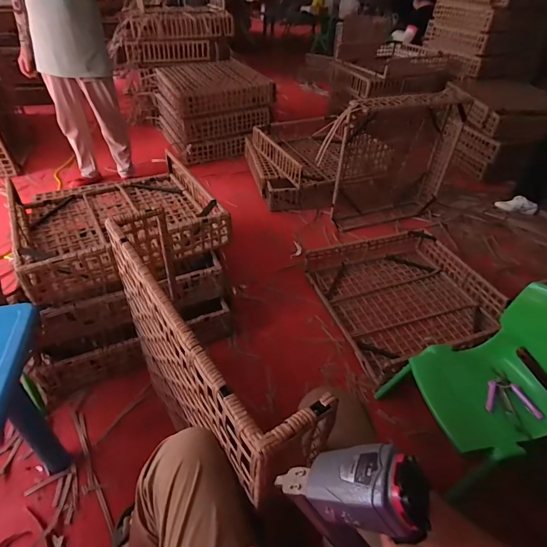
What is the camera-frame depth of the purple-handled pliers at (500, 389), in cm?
94.8
